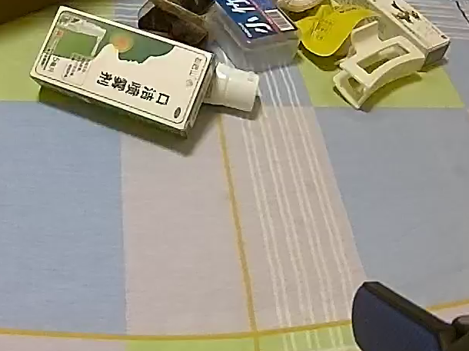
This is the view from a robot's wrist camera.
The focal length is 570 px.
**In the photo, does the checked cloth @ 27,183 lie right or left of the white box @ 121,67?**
left

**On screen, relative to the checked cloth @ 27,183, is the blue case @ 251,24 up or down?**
up

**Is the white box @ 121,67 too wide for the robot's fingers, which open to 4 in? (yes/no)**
no

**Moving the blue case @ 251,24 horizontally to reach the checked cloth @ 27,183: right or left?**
left

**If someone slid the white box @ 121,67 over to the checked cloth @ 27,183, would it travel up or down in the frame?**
down

